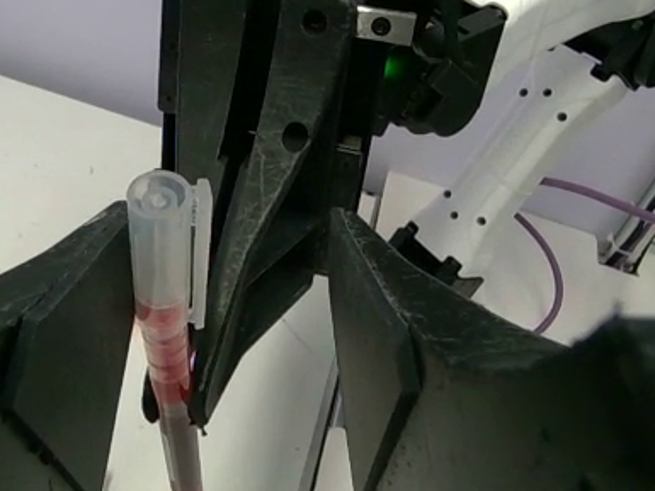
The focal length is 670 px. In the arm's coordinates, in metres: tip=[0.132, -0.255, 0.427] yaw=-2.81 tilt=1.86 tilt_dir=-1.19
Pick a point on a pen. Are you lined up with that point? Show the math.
Pen: pixel (159, 199)
Going straight down, the gripper lands at: (210, 333)
Error right in the image ~ -0.016 m
Error up in the image ~ -0.022 m, ignoring height (the point only appears above the landing spot because of the viewpoint)
Image right, in the arm's axes = (cos(yaw), sin(yaw)) = (cos(-2.81), sin(-2.81)) = (-0.946, -0.326)
Image up, in the arm's axes = (-sin(yaw), cos(yaw)) = (0.326, -0.946)
Move = error right * image right + error up * image up = -0.016 * (-0.946, -0.326) + (-0.022) * (0.326, -0.946) = (0.008, 0.026) m
Goal = tip + move = (0.132, -0.255) + (0.008, 0.026) = (0.140, -0.229) m
Length of the move = sqrt(0.008**2 + 0.026**2) = 0.027 m
Lined up (within 0.02 m)? 0.027 >= 0.02, so no
